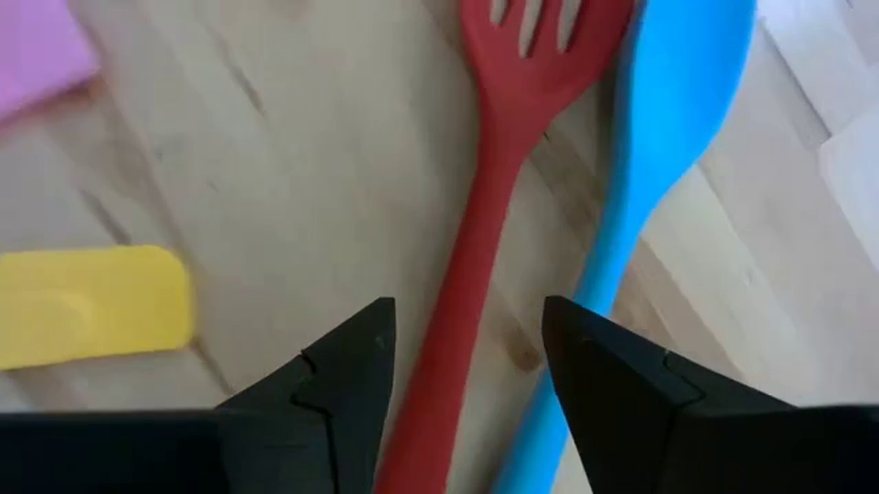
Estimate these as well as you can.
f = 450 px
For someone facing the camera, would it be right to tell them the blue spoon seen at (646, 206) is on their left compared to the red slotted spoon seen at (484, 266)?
yes
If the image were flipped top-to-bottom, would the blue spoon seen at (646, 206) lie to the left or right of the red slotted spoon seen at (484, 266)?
right
